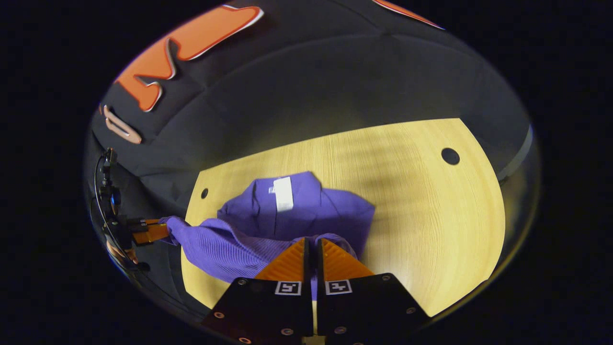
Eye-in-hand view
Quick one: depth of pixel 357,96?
259 mm or so.
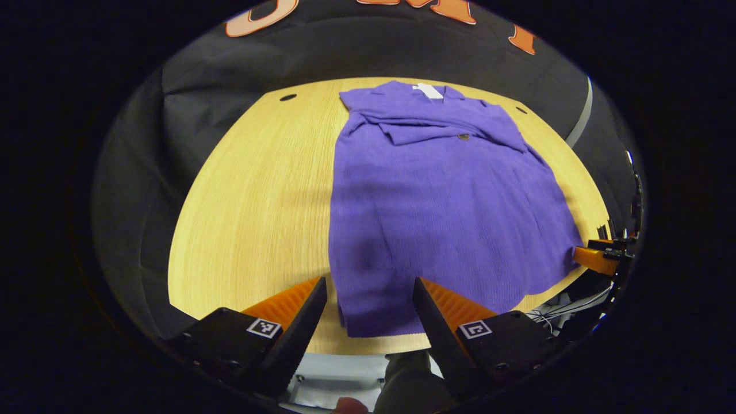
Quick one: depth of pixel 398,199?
215 mm or so.
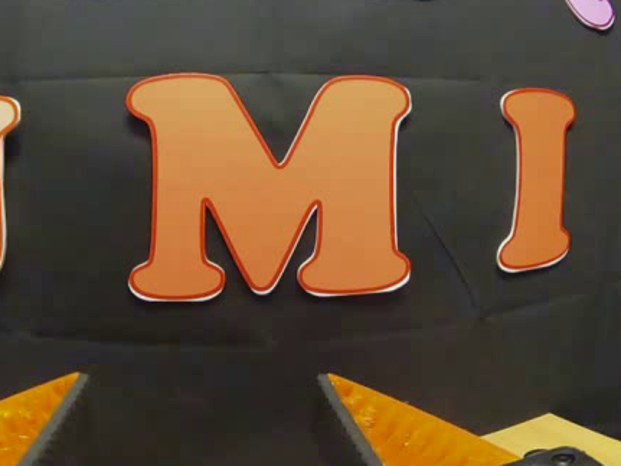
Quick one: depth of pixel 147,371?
615 mm or so.
